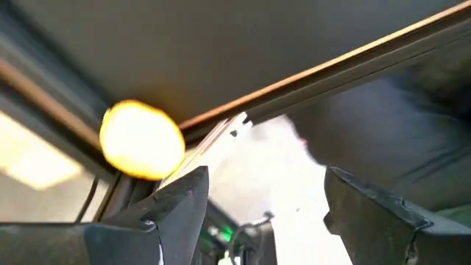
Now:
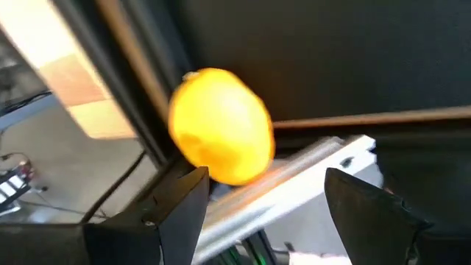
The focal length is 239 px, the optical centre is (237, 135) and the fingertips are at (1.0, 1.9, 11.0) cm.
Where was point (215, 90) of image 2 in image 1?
[126, 117]
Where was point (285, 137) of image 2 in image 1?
[193, 131]
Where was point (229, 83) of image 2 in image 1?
[134, 109]
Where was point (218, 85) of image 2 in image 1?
[127, 113]
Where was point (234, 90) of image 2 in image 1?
[140, 112]
